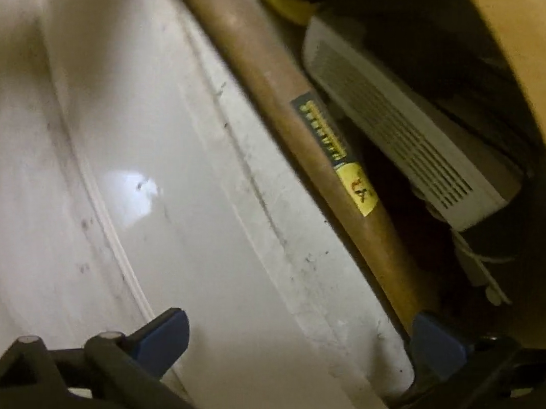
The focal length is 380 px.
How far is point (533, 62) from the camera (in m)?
0.08
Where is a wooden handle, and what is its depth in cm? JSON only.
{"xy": [227, 10], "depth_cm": 16.2}
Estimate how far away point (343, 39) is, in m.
0.19
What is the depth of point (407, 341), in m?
0.21
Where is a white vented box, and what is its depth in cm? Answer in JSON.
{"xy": [459, 176], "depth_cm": 17.5}
